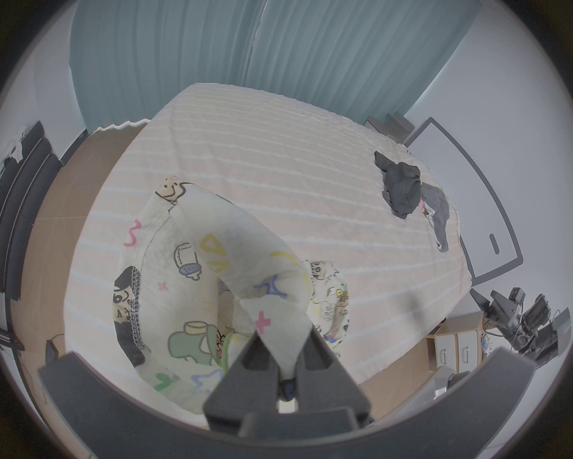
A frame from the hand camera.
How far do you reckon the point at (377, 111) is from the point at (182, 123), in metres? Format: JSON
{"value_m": 1.841}
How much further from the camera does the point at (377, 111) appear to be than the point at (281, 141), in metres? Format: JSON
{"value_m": 0.714}
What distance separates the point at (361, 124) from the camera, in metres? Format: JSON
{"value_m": 1.427}
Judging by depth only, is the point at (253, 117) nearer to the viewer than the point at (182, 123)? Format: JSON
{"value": false}
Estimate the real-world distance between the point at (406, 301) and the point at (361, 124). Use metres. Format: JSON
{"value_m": 1.806}
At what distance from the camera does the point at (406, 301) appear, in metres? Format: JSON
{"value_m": 0.388}
